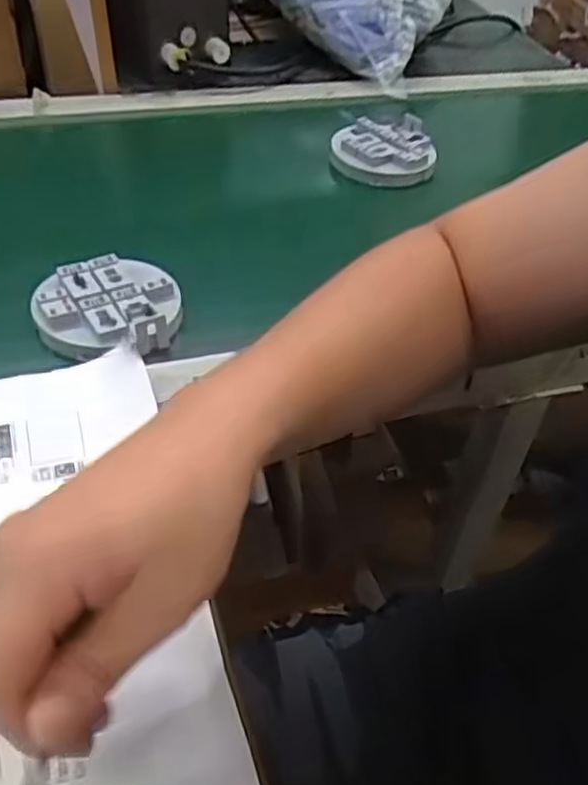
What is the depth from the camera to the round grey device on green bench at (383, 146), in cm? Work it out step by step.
Edges: (330, 151), (437, 151)
Physical size across the line of sight ≈ 10.6 cm
Size in pixels = 437 - 330 = 107 px
Focal length ≈ 720 px
Distance = focal length * physical size / size in pixels = 720 * 10.6 / 107 = 71.3 cm
